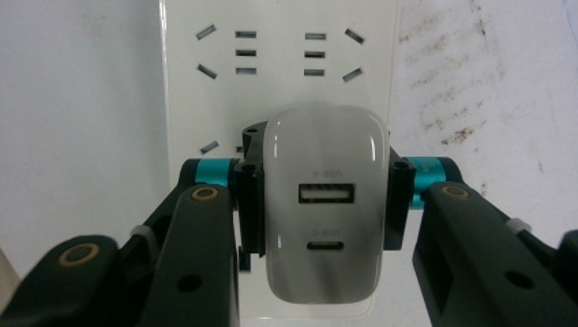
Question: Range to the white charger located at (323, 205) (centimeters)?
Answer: around 8.5 centimeters

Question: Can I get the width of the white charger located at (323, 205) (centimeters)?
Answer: around 3.4 centimeters

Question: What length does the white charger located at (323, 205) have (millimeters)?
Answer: around 61 millimeters

